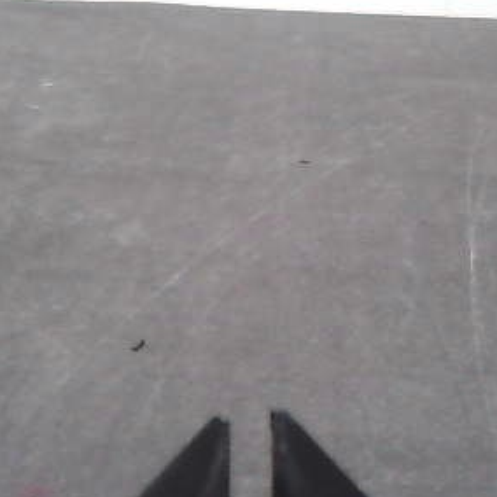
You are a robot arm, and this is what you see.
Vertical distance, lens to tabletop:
21 cm
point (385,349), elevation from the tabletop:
0 cm
